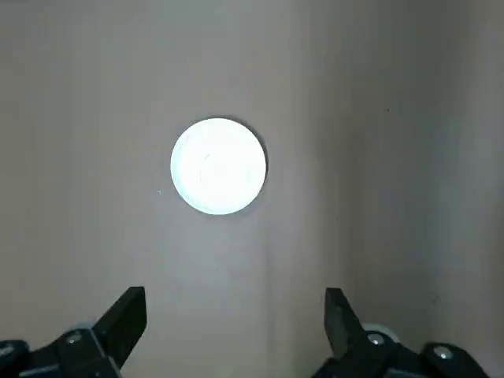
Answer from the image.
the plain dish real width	19 centimetres
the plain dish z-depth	59 centimetres
